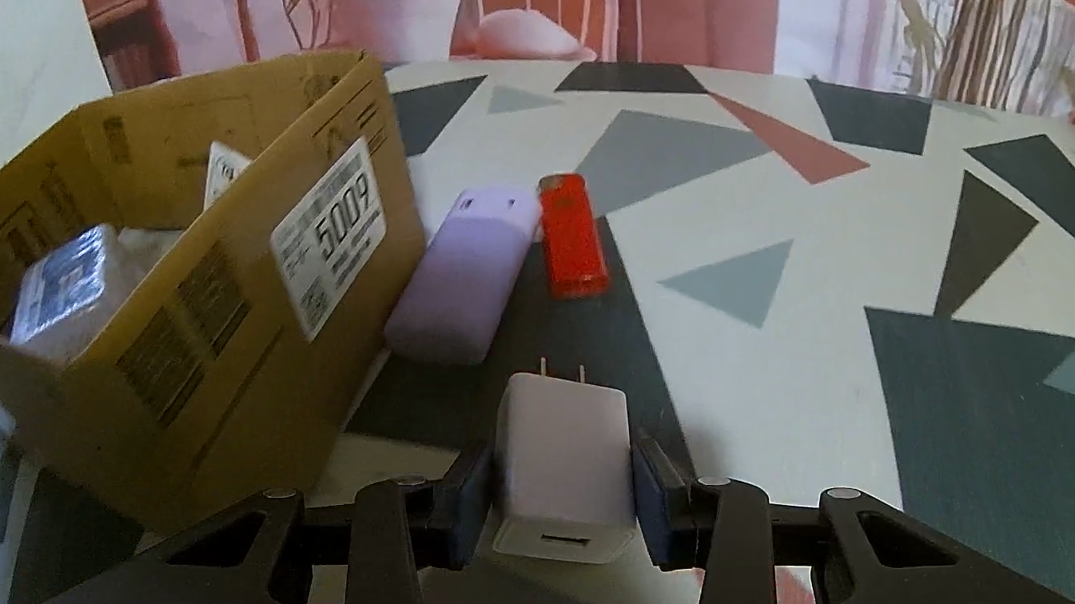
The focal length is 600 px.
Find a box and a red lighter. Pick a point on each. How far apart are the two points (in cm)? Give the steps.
Box: pixel (219, 389), depth ≈ 13.3 cm
Red lighter: pixel (574, 252), depth ≈ 25.7 cm
Difference in the image plane ≈ 10.2 cm
Depth difference = 25.7 - 13.3 = 12.4 cm
Total distance = √(difference in the image plane² + depth difference²) = √(10.2² + 12.4²) = 16.1 cm
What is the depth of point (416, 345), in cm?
21.9
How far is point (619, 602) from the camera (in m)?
0.153
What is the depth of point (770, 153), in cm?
33.2
